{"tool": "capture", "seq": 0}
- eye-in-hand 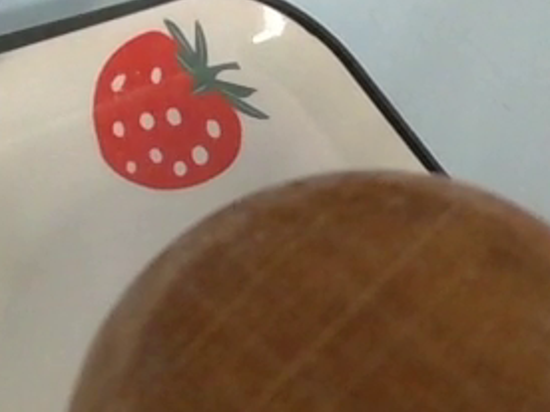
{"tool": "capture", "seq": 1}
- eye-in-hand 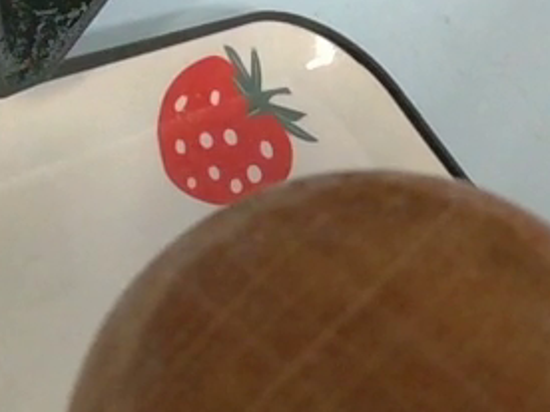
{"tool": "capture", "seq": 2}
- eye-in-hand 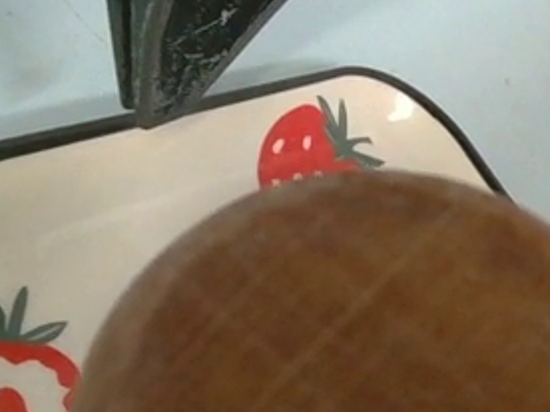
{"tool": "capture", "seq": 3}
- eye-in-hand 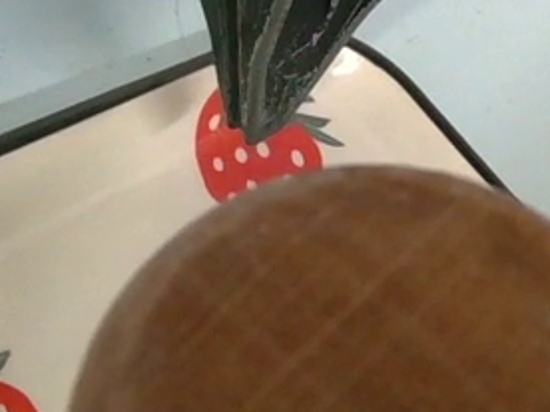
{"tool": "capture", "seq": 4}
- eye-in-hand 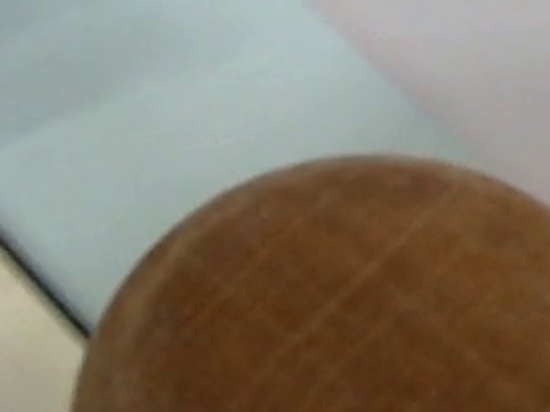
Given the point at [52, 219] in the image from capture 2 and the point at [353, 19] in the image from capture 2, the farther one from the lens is the point at [353, 19] in the image from capture 2.
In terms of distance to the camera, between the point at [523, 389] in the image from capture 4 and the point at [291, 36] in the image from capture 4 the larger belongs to the point at [291, 36] in the image from capture 4.
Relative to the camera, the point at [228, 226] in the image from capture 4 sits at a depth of 7.3 centimeters.
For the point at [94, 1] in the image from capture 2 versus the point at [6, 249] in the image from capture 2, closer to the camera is the point at [6, 249] in the image from capture 2.
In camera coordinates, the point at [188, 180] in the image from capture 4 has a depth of 41.9 centimeters.
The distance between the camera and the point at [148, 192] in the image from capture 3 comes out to 24.9 centimeters.
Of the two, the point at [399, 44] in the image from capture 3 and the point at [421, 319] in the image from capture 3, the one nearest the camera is the point at [421, 319] in the image from capture 3.
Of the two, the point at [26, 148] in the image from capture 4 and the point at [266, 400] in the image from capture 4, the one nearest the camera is the point at [266, 400] in the image from capture 4.
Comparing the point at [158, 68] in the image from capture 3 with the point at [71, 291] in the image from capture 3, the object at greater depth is the point at [158, 68] in the image from capture 3.
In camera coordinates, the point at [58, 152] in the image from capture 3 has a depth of 24.1 centimeters.
